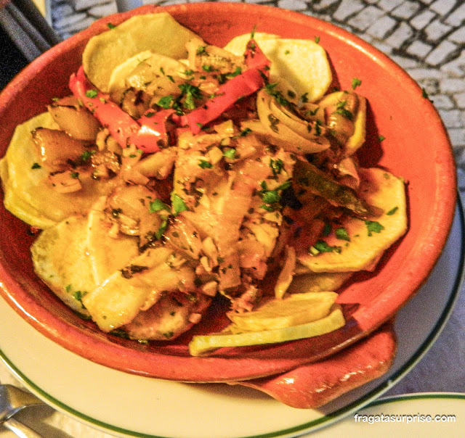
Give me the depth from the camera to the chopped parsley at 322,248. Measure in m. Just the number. 0.289
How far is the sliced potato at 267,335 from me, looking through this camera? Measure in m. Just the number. 0.251
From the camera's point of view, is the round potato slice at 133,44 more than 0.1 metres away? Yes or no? yes
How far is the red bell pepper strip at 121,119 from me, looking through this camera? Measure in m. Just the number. 0.304
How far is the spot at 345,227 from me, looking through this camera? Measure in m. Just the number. 0.296
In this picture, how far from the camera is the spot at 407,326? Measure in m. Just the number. 0.291
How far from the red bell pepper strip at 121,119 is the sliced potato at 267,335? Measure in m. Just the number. 0.119
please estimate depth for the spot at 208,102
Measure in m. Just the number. 0.294
